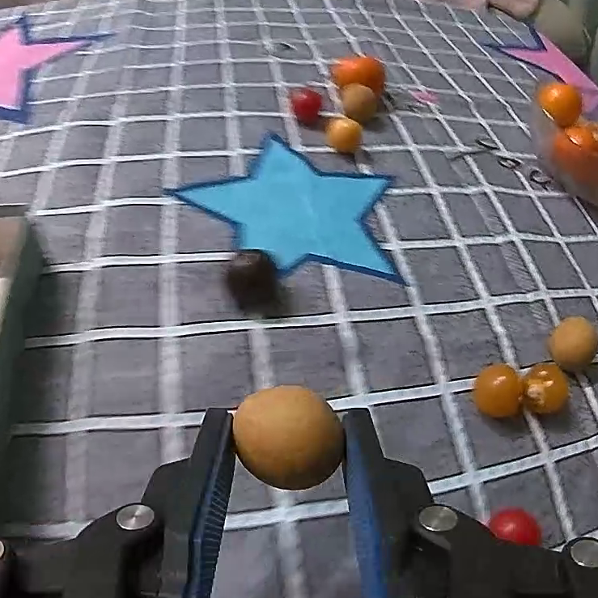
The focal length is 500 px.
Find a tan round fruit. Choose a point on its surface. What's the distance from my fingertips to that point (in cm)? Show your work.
Where the fingertips would meet: pixel (287, 425), depth ~ 13.1 cm
Tan round fruit: pixel (290, 441), depth ~ 10.6 cm
Ahead = object depth - fingertip depth = 10.6 - 13.1 = -2.5 cm
Right of the fingertips ~ 0.1 cm
Down from the fingertips ~ -0.3 cm
Straight-line distance = sqrt(ahead**2 + right**2 + down**2) = sqrt((-2.5)**2 + 0.1**2 + (-0.3)**2) = 2.5 cm
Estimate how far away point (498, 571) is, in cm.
6.2
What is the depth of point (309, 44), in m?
0.407
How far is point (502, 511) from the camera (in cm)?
16.5
